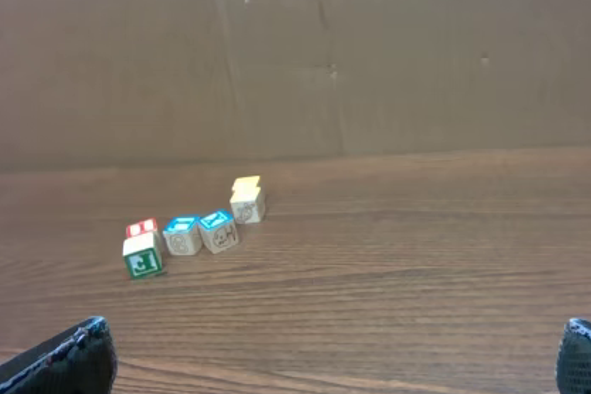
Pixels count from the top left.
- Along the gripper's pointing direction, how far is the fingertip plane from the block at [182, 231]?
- 12.9 in or so.
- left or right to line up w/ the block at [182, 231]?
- Left.
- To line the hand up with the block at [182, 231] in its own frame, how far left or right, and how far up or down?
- The gripper should go 6.1 in to the left and 6.9 in down.
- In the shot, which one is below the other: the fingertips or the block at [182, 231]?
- In the shot, the fingertips are below the block at [182, 231].
